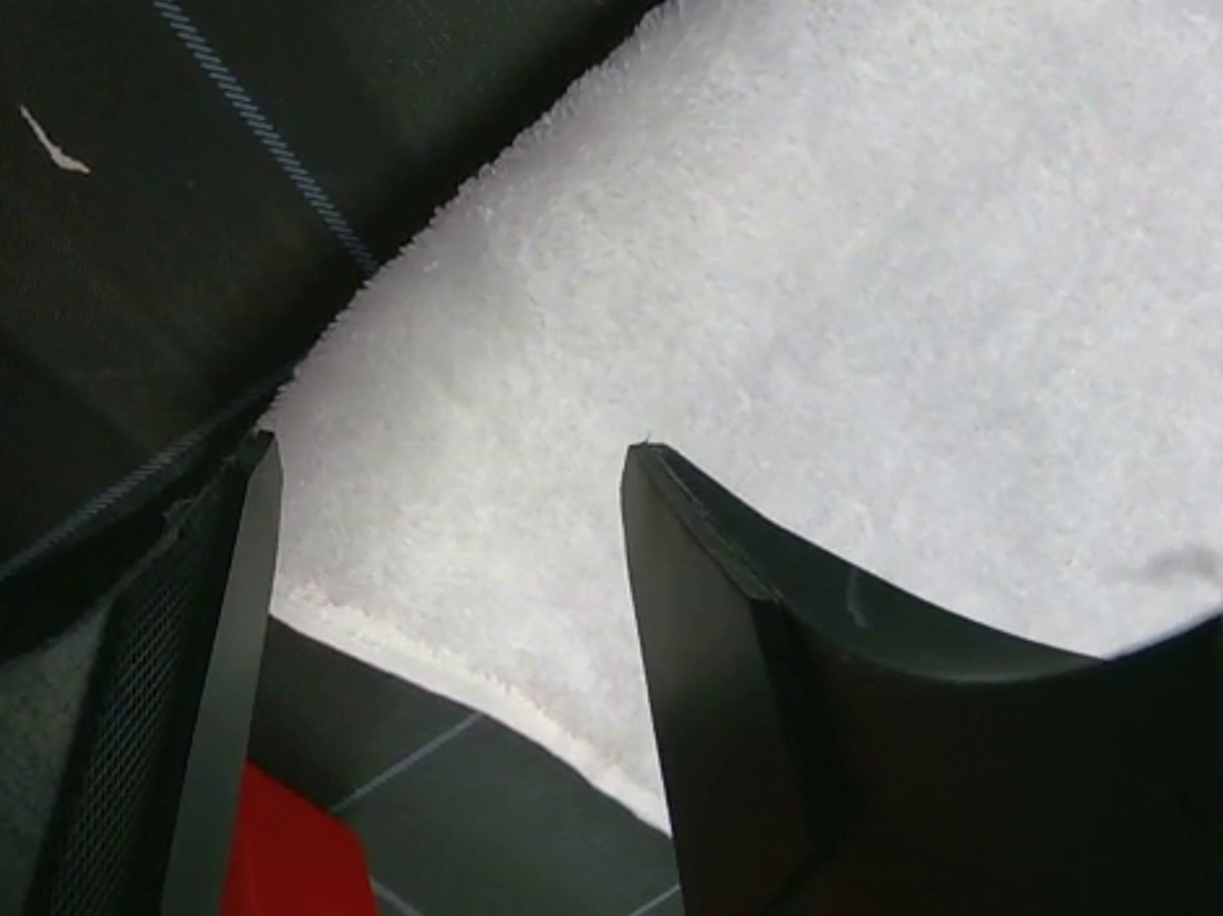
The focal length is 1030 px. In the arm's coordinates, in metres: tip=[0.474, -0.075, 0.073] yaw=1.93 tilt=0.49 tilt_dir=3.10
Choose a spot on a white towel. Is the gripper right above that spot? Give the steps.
White towel: pixel (914, 227)
Going straight down, the gripper lands at: (408, 341)
Offset right in the picture: about 0.102 m
Offset up in the picture: about 0.013 m
Picture right, in the arm's axes = (cos(yaw), sin(yaw)) = (cos(1.93), sin(1.93)) = (-0.352, 0.936)
Picture up, in the arm's axes = (-sin(yaw), cos(yaw)) = (-0.936, -0.352)
Move = offset right * picture right + offset up * picture up = 0.102 * (-0.352, 0.936) + 0.013 * (-0.936, -0.352) = (-0.048, 0.091) m
Target = tip + move = (0.474, -0.075) + (-0.048, 0.091) = (0.426, 0.016) m
Length of the move = sqrt((-0.048)^2 + 0.091^2) = 0.103 m
Lined up (within 0.02 m)? 0.103 >= 0.02, so no
